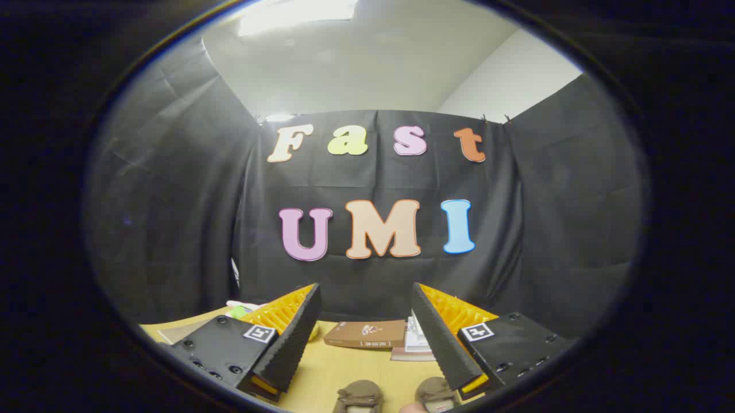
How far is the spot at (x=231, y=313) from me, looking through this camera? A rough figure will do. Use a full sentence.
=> The distance between the lens and the spot at (x=231, y=313) is 18 inches.
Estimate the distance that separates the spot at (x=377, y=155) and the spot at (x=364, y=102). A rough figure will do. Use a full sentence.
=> The Euclidean distance from the spot at (x=377, y=155) to the spot at (x=364, y=102) measures 59 inches.
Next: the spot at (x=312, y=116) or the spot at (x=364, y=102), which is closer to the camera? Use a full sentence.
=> Between the spot at (x=312, y=116) and the spot at (x=364, y=102), the one more in the foreground is the spot at (x=312, y=116).
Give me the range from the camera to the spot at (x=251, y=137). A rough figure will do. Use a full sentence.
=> The depth of the spot at (x=251, y=137) is 44 inches.
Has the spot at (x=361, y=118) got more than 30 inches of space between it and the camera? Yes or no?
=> yes
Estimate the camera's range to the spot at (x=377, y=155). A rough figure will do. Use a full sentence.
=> Relative to the camera, the spot at (x=377, y=155) sits at a depth of 41 inches.
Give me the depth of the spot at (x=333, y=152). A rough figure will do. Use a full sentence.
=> The scene depth at the spot at (x=333, y=152) is 43 inches.
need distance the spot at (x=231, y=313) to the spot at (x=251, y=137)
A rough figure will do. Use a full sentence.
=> Measured in 3D, the distance from the spot at (x=231, y=313) to the spot at (x=251, y=137) is 52 inches.
